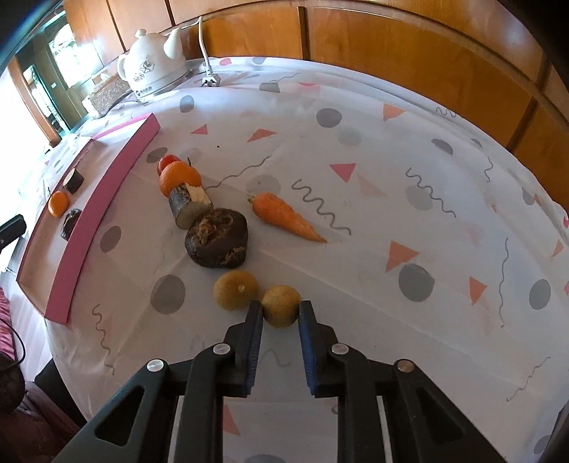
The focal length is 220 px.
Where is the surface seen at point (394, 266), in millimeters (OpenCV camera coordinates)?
(86, 13, 147)

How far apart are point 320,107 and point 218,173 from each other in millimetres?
148

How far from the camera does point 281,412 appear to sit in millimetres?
110

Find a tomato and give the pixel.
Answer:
[167,162]

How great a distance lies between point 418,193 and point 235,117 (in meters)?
0.235

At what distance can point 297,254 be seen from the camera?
15.8cm

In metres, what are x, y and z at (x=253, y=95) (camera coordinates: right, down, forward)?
(-0.036, -0.207, 0.242)

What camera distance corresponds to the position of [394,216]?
0.546ft

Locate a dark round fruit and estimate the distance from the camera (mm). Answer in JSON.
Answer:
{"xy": [217, 237], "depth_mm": 141}

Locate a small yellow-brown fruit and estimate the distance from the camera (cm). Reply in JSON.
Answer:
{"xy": [235, 290], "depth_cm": 12.9}

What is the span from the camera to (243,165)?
20.4 cm

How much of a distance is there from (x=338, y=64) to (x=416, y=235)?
0.319 m

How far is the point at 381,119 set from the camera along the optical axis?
20.0 centimetres

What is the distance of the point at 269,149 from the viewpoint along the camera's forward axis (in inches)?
8.34

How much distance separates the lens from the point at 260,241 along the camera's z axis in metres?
0.164

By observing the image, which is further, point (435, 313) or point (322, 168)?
point (322, 168)

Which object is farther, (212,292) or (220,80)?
(220,80)

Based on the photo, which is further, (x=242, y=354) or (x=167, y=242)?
(x=167, y=242)

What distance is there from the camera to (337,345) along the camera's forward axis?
0.078 meters

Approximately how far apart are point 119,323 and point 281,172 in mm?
198

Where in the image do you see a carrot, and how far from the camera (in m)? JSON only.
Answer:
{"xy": [286, 216], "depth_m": 0.159}
